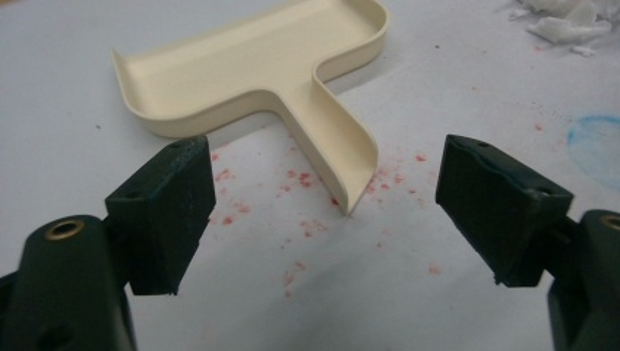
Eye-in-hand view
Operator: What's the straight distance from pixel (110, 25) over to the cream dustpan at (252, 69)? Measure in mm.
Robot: ~143 mm
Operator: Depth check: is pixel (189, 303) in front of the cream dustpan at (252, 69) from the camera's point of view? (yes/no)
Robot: Yes
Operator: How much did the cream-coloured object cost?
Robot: I can't tell its price from the photo.
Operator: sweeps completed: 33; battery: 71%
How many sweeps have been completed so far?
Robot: 33 sweeps have been completed.
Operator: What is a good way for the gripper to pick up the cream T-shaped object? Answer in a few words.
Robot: Grip the narrow stem gently.
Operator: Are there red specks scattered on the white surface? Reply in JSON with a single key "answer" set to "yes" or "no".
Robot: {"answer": "yes"}
